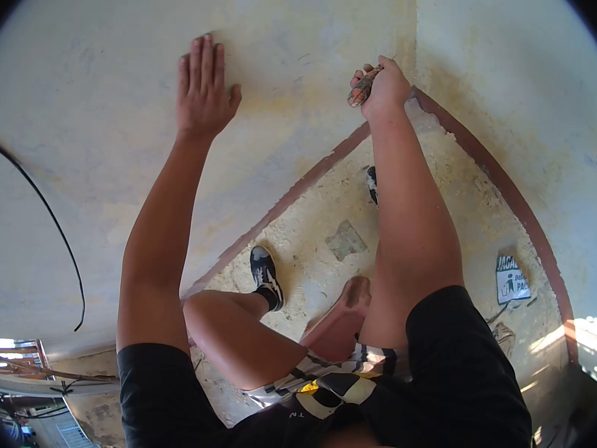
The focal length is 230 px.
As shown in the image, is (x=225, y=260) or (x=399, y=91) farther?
(x=225, y=260)

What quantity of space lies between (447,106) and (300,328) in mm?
937

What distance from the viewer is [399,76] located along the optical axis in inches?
9.24

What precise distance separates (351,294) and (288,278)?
29.0 centimetres

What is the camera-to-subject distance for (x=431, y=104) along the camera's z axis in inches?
24.59

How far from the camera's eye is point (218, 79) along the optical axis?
0.266 m

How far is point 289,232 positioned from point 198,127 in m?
0.597

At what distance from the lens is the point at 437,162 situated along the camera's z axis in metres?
0.687

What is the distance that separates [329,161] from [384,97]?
523mm

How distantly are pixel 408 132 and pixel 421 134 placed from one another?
59.4 centimetres

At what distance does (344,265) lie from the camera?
0.770 metres

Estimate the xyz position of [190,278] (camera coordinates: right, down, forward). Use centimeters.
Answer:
(-40.0, 20.0, 76.7)

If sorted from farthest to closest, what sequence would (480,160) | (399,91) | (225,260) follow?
(225,260) > (480,160) > (399,91)

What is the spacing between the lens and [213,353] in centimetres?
36.9

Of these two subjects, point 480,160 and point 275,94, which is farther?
point 480,160

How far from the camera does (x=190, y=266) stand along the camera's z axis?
0.705 m

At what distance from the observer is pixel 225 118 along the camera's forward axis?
0.314m

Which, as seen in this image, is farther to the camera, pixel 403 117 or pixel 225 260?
pixel 225 260

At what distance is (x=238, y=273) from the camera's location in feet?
2.963

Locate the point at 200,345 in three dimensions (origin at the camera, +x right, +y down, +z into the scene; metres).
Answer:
(-0.190, 0.236, 0.373)

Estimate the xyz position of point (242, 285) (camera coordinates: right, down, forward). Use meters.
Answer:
(-0.228, 0.250, 0.898)

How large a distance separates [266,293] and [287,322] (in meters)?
0.164

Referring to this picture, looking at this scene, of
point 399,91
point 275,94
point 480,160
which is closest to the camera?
point 399,91
